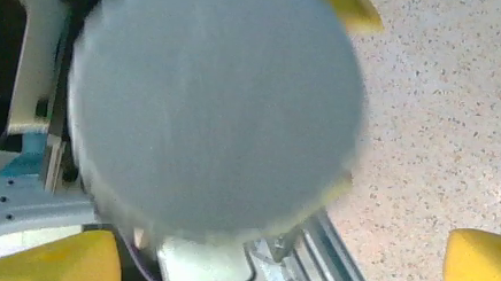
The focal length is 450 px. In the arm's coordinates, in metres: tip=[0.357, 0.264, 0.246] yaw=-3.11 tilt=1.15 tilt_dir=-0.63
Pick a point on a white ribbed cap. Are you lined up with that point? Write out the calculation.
White ribbed cap: at (217, 92)
Going straight down, the gripper lands: right of the image
Error right in the image ≈ 0.025 m, ignoring height (the point only appears left of the landing spot because of the viewpoint)
Error up in the image ≈ 0.030 m
Image right, in the arm's axes = (cos(yaw), sin(yaw)) = (cos(-3.11), sin(-3.11)) = (-1.000, -0.032)
Image up, in the arm's axes = (-sin(yaw), cos(yaw)) = (0.032, -1.000)
Move = error right × image right + error up × image up = 0.025 × (-1.000, -0.032) + 0.030 × (0.032, -1.000) = (-0.024, -0.031) m
Target = tip + move = (0.357, 0.264) + (-0.024, -0.031) = (0.333, 0.233) m
Distance to move = √((-0.024)² + (-0.031)²) = 0.039 m
Lined up (within 0.02 m)? 0.039 ≥ 0.02, so no
